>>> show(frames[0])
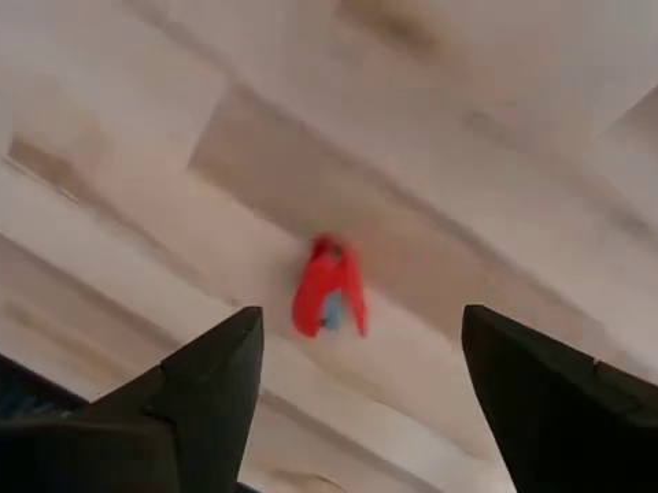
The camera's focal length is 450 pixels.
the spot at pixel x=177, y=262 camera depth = 19.3 cm
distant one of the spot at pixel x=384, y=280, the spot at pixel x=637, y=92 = The spot at pixel x=384, y=280
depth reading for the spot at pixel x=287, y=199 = 16.5 cm
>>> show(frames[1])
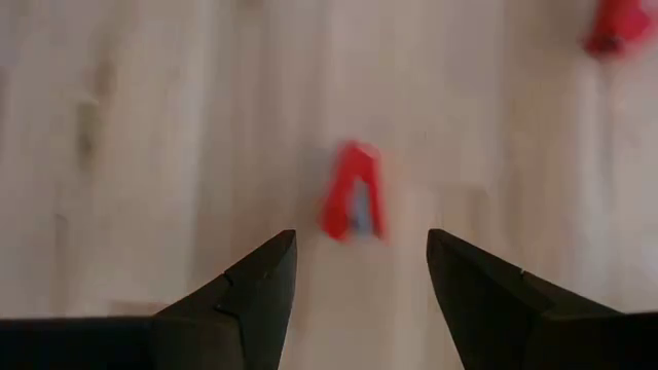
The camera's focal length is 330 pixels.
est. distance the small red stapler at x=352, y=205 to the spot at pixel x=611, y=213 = 11.1 cm
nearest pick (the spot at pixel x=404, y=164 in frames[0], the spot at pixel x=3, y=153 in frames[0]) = The spot at pixel x=404, y=164 in frames[0]
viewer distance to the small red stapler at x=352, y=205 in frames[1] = 13.9 cm
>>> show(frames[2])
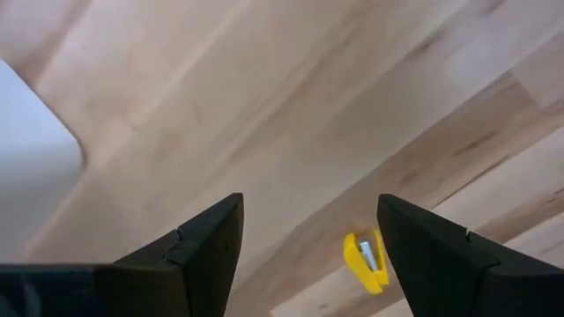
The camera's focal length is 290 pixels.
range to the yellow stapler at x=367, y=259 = 19.1 cm
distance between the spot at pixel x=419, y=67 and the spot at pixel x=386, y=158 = 5.8 cm
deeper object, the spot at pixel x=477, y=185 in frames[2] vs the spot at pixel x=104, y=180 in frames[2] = The spot at pixel x=104, y=180 in frames[2]
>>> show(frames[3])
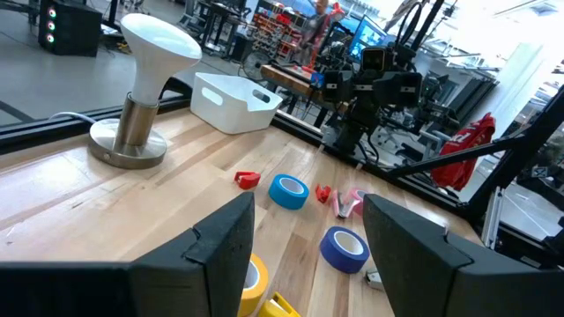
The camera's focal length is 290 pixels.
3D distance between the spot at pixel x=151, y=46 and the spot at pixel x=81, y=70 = 348.2 cm
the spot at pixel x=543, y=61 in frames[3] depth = 426.8 cm
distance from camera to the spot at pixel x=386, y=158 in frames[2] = 18.5 cm
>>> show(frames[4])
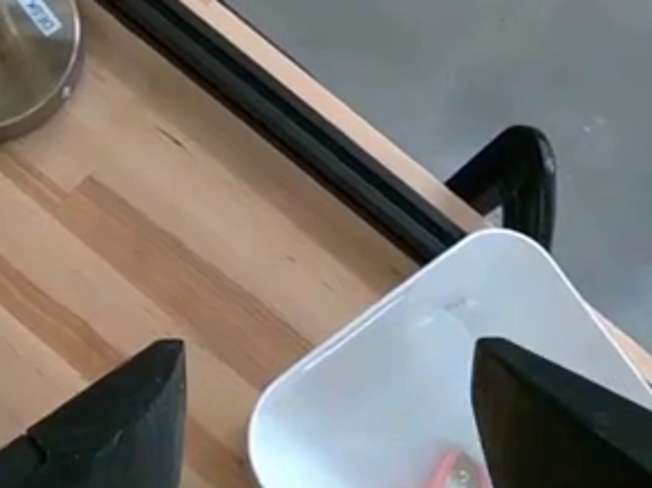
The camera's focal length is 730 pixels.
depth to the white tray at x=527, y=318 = 30.9 cm
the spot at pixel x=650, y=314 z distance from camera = 139.1 cm
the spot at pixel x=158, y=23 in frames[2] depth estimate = 19.7 cm
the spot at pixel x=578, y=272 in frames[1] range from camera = 13.8 cm
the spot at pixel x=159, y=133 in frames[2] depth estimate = 21.7 cm
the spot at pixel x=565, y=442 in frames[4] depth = 8.1 cm
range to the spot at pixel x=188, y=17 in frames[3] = 589.1 cm
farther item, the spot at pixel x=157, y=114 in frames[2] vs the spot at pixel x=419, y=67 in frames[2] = The spot at pixel x=157, y=114 in frames[2]
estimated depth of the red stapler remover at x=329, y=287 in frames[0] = 17.5 cm
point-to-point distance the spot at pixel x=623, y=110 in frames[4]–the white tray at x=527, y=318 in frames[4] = 135.1 cm
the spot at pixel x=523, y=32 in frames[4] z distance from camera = 151.6 cm
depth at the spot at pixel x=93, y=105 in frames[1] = 14.3 cm
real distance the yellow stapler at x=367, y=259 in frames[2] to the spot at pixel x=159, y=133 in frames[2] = 17.7 cm
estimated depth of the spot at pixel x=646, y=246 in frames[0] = 14.6 cm
